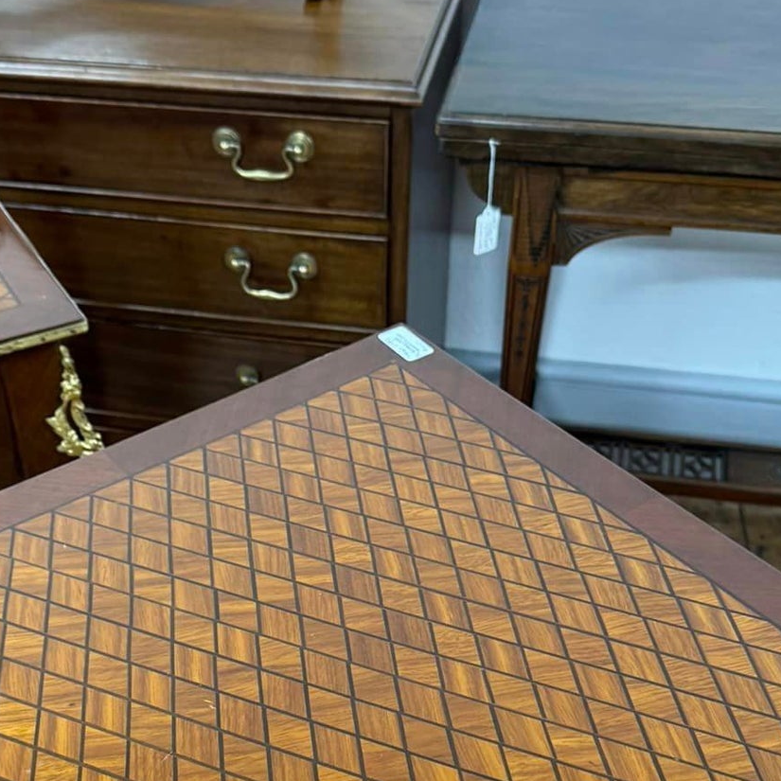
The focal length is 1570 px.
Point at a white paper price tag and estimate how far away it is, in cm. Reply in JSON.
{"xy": [488, 212], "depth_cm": 139.8}
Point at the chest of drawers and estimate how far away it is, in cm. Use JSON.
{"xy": [166, 129], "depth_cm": 148.0}
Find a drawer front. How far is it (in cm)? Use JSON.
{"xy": [155, 150], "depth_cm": 150.1}
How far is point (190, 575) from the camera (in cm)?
101.3
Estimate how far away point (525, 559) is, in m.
1.02
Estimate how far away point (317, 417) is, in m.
1.12
